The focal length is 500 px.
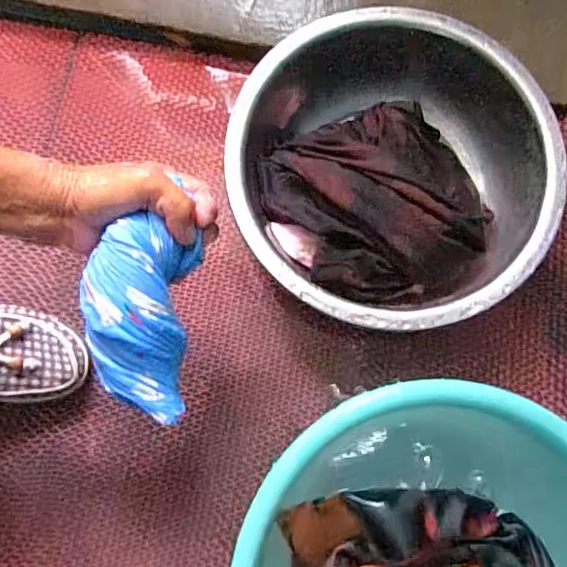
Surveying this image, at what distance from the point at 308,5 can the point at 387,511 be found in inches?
21.02

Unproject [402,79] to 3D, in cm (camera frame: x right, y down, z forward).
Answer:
(13.0, -22.3, 52.8)

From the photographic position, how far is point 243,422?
1.759 ft

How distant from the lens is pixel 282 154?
1.692ft

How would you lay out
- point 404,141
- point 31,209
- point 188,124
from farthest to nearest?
1. point 188,124
2. point 404,141
3. point 31,209

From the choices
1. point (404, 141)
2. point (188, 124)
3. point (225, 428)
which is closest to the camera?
point (404, 141)

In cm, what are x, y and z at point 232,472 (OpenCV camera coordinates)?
(-5.1, 19.1, 52.4)

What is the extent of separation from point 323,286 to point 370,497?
18.1 cm

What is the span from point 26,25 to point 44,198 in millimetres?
393

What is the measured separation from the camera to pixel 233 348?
549 millimetres

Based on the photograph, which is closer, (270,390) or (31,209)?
(31,209)

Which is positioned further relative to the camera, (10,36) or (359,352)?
(10,36)

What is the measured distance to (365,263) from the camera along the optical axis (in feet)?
1.473

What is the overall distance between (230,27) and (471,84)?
28.0 centimetres

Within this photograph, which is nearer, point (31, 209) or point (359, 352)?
point (31, 209)

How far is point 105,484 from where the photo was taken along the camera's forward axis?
1.742 ft

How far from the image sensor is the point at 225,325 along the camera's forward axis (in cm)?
55.4

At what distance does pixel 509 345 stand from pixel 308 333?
223mm

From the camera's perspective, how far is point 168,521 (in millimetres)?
521

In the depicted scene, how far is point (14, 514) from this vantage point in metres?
0.529

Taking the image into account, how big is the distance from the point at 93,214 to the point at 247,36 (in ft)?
1.086

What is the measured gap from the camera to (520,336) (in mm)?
546

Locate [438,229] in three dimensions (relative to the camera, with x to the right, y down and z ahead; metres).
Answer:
(0.142, -0.050, 0.448)
